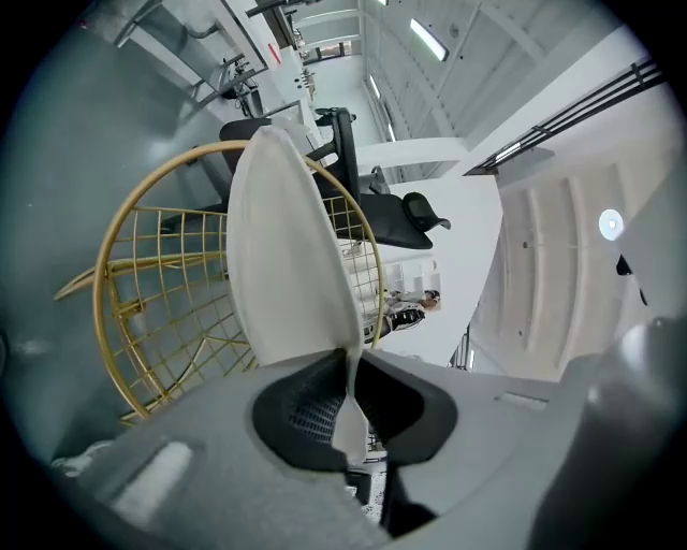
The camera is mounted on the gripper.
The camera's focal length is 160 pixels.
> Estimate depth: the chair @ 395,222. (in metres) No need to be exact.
0.70 metres
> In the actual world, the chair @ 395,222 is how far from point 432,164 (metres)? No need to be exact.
3.14 metres
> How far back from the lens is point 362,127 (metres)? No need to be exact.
3.87 metres
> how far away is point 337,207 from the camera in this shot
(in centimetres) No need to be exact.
37 centimetres
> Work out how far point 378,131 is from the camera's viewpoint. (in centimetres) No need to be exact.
387 centimetres
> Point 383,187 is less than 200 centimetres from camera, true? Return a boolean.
True
